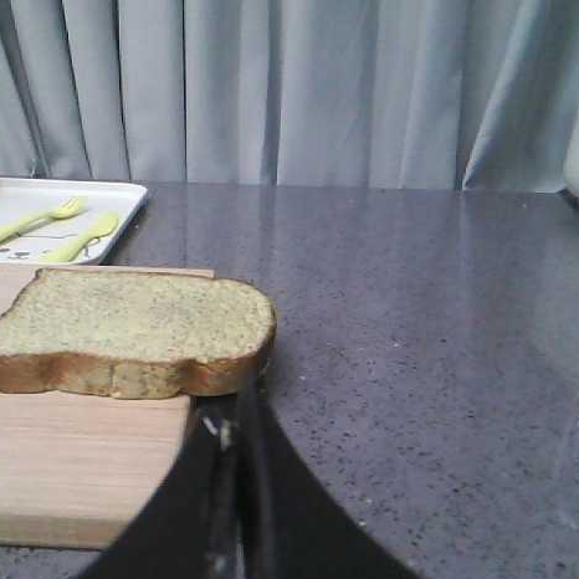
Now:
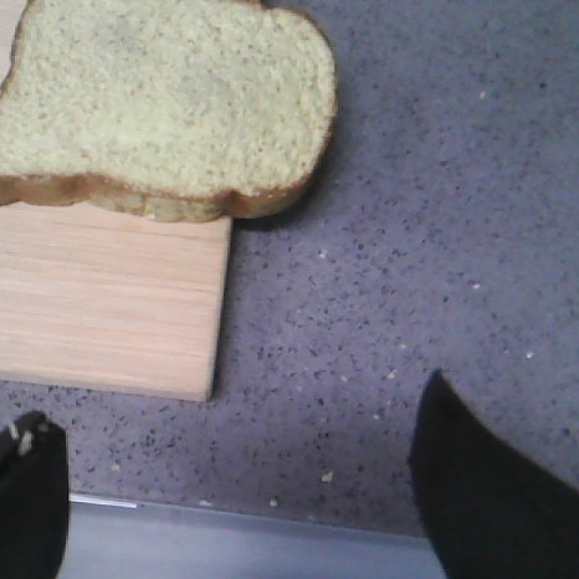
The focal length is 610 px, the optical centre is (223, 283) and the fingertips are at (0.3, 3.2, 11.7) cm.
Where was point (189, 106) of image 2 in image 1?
[155, 319]
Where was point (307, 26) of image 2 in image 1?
[247, 287]
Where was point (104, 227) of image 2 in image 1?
[72, 405]
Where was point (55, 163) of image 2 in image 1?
[37, 348]
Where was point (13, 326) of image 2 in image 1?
out of view
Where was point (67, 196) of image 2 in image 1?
[42, 381]
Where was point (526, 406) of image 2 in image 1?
[510, 546]
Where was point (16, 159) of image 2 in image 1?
[4, 348]
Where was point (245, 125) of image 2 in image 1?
[201, 328]
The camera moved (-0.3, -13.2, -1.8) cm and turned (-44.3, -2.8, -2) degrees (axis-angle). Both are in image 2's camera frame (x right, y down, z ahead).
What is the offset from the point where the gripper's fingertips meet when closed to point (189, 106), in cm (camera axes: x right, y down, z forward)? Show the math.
Match in image 1: (155, 319)
Lens distortion: small
With the camera's turn undone = (155, 319) rotated by (44.3, 2.8, 2) degrees = (179, -248)
Parallax in y = -248 - 106 = -354 px
Pixels from centre = -248 - 283 = -531 px
Depth = (focal length × move down - pixels from centre × move ahead) / parallax = (610 × (-13.2) - (-531) × (-1.8)) / (-354) = (-8052 - 955.8) / (-354) = -9007.8 / (-354) = 25.4 cm
Right of the camera = (x - centre x) × depth / focal length = (189 - 223) × 25.4 / 610 = -1.4 cm
Down from the camera = (y - centre y) × depth / focal length = (106 - 283) × 25.4 / 610 = -7.4 cm
Offset = (right, down, depth) - fingertips = (-1.4, -7.4, 25.4) - (0.3, 3.2, 11.7) = (-1.7, -10.6, 13.7) cm
Would closing now pinch that exact spot? no
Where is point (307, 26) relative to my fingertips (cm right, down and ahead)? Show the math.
Match in image 1: (247, 287)
Lens distortion: small
With the camera's turn undone = (247, 287) rotated by (44.3, 2.8, 2) degrees = (305, -304)
Parallax in y = -304 - 26 = -330 px
Pixels from centre = -304 - 283 = -587 px
Depth = (focal length × move down - pixels from centre × move ahead) / parallax = (610 × (-13.2) - (-587) × (-1.8)) / (-330) = (-8052 - 1056.6) / (-330) = -9108.6 / (-330) = 27.6 cm
Right of the camera = (x - centre x) × depth / focal length = (307 - 223) × 27.6 / 610 = 3.8 cm
Down from the camera = (y - centre y) × depth / focal length = (26 - 283) × 27.6 / 610 = -11.6 cm
Offset = (right, down, depth) - fingertips = (3.8, -11.6, 27.6) - (0.3, 3.2, 11.7) = (3.5, -14.8, 15.9) cm
Would closing now pinch that exact spot? no
